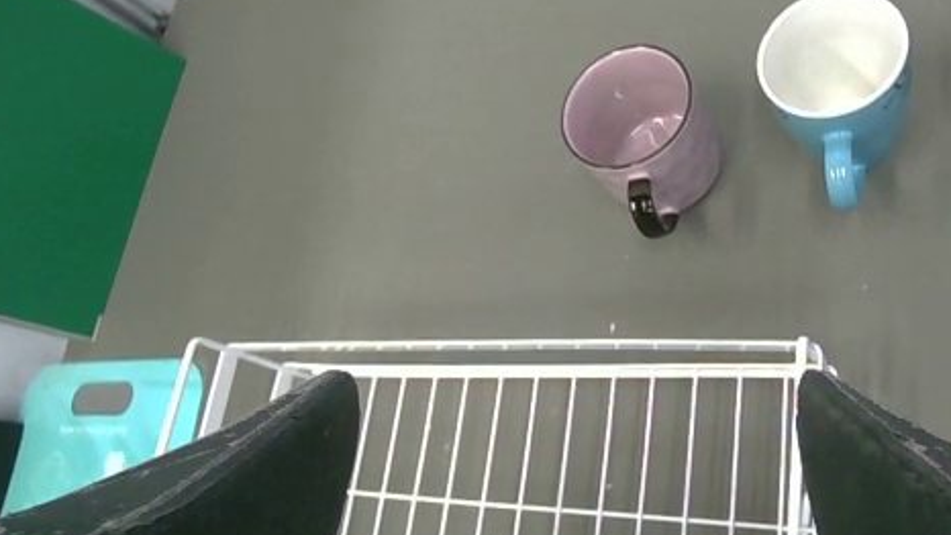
For the longest reach from an image edge to the dish rack at (629, 466), should the arm enter from the left or right edge?
Options: right | left
left
If the image were rotated by four quarter turns, would the dish rack at (629, 466) sit on the right or left?
Options: right | left
right
